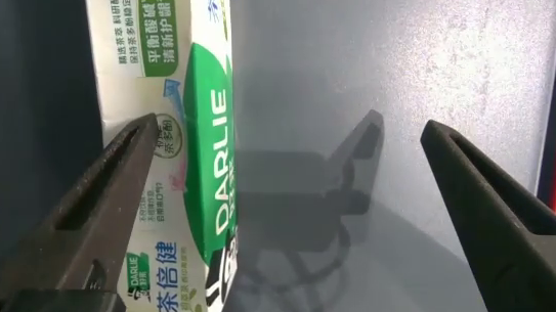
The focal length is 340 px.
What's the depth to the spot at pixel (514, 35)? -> The estimated depth of the spot at pixel (514, 35) from the camera is 141 millimeters.
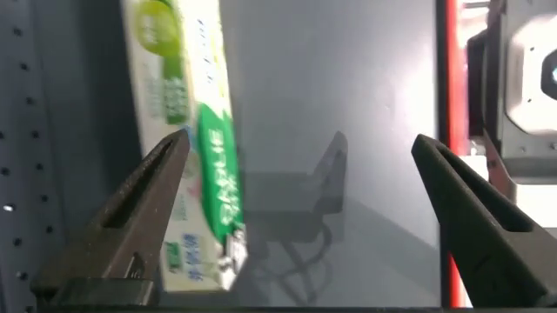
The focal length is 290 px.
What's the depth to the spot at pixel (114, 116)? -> The estimated depth of the spot at pixel (114, 116) from the camera is 216 millimeters.
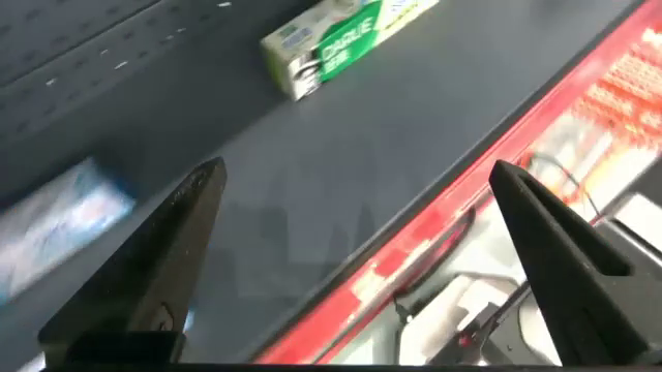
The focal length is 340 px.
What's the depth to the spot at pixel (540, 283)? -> The estimated depth of the spot at pixel (540, 283) from the camera is 96 millimeters.
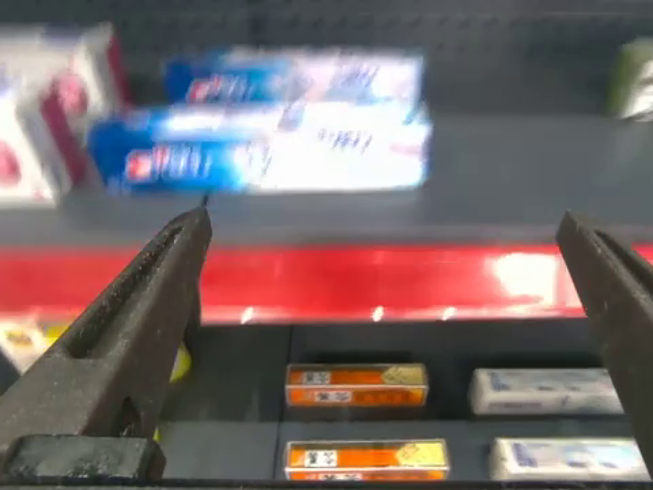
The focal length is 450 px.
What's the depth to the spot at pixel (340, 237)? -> The estimated depth of the spot at pixel (340, 237) from the camera is 223 millimeters.
